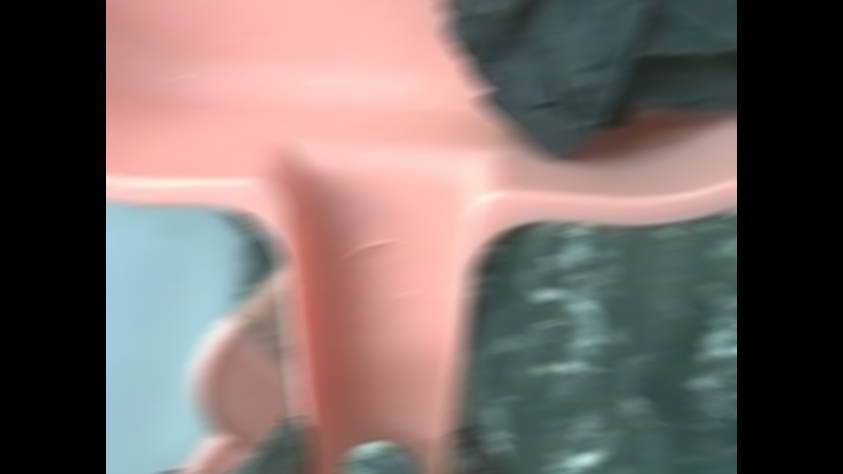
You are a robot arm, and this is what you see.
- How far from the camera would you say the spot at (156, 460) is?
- Seen from the camera, the spot at (156, 460) lies at a depth of 95.6 centimetres.
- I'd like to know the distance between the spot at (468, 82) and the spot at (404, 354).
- The distance separating the spot at (468, 82) and the spot at (404, 354) is roughly 4.2 centimetres.
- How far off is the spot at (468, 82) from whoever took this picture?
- Measured from the camera, the spot at (468, 82) is 14.8 centimetres away.
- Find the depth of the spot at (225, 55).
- The camera is separated from the spot at (225, 55) by 14.8 centimetres.
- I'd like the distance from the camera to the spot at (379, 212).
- The depth at the spot at (379, 212) is 13.7 centimetres.
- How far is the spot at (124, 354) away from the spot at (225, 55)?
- Between the spot at (124, 354) and the spot at (225, 55), the distance is 82.2 centimetres.
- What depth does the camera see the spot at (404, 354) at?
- From where the picture was taken, the spot at (404, 354) is about 14.4 centimetres away.
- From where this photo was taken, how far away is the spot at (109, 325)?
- Along the camera's viewing axis, the spot at (109, 325) is 90.4 centimetres out.
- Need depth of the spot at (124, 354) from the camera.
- The distance between the lens and the spot at (124, 354) is 91.6 centimetres.
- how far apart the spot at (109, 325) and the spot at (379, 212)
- Measured in 3D, the distance from the spot at (109, 325) to the spot at (379, 212) is 82.5 centimetres.
